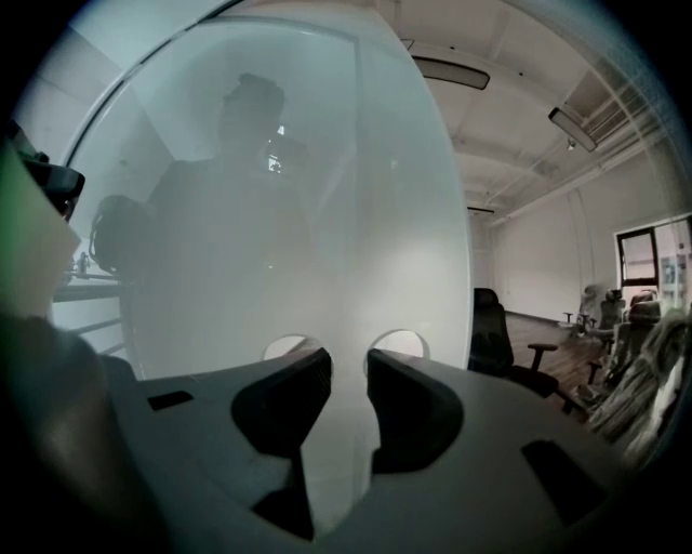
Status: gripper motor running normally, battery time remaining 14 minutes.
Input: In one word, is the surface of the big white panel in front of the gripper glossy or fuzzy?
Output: Glossy
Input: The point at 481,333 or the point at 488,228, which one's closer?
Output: The point at 481,333 is nearer the lens.
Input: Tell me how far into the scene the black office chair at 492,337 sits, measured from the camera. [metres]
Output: 1.08 m from the camera.
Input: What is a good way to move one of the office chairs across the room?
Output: Push it by the backrest
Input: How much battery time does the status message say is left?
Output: The status message says 14 minutes of battery time are left.
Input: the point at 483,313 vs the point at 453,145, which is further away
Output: The point at 453,145, by depth.
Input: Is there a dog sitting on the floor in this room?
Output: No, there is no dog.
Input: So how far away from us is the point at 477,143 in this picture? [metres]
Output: I'd estimate 2.07 m.
